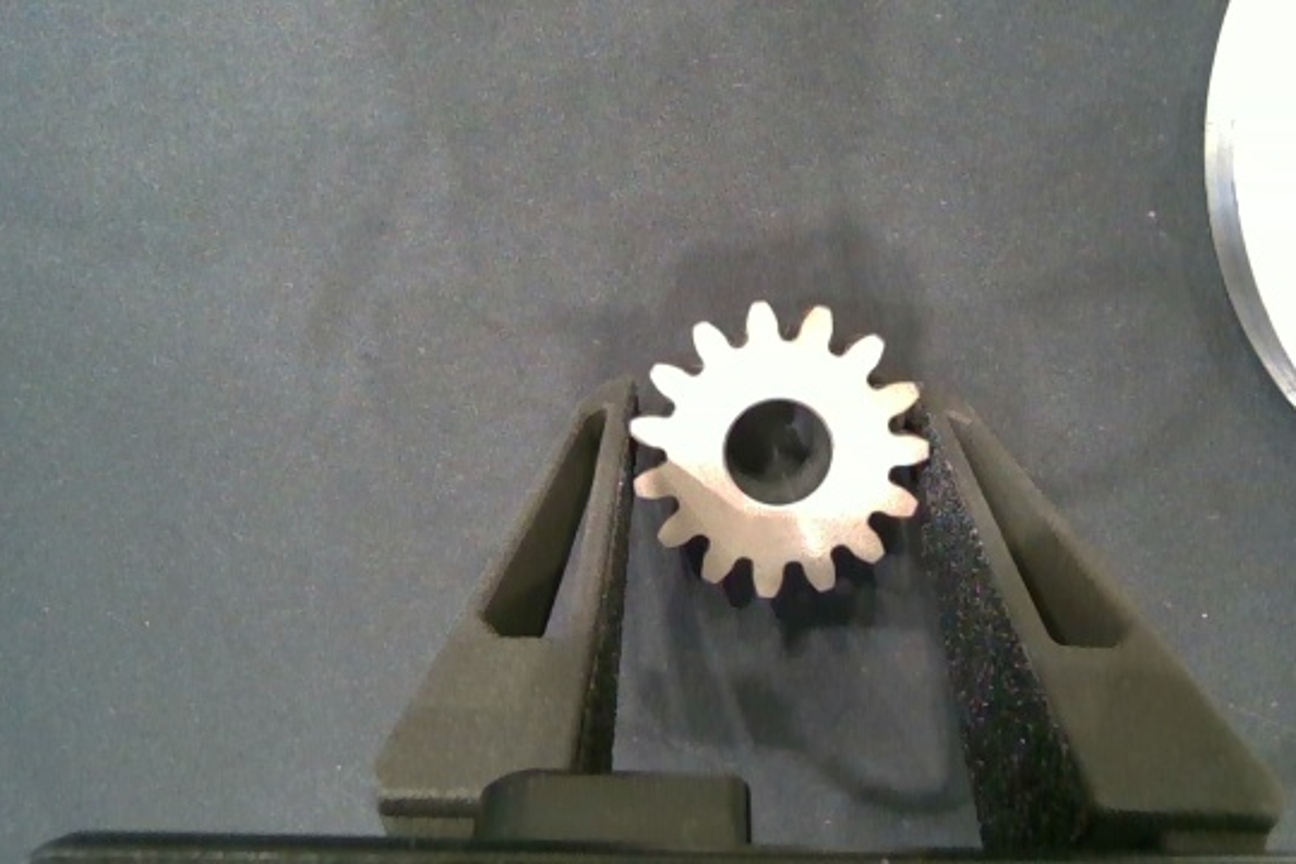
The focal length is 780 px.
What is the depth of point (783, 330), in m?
0.130
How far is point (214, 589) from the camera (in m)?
0.139
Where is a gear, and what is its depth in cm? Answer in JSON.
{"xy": [783, 447], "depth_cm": 13.0}
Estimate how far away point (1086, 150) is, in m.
0.126
